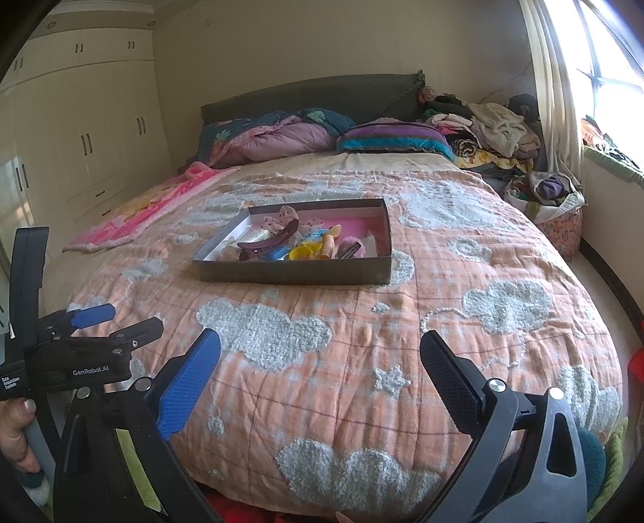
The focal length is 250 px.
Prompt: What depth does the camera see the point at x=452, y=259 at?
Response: 13.2 in

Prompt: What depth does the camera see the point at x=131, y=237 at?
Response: 24.9 in

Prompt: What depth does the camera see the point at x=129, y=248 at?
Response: 21.4 in

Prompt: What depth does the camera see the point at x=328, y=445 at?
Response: 6.7 in

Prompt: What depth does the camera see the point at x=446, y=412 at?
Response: 6.6 in

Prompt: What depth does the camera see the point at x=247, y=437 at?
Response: 7.1 in

